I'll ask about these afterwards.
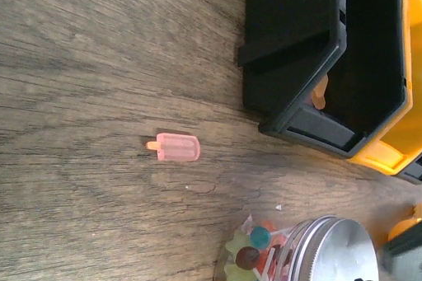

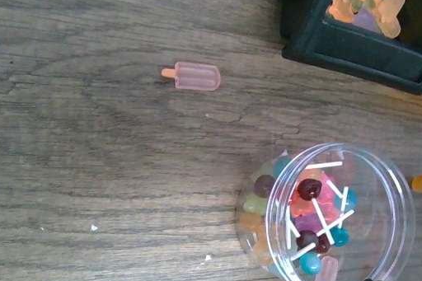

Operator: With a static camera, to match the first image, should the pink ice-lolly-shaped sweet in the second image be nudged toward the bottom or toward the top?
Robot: toward the bottom
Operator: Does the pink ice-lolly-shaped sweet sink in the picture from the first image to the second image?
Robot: no
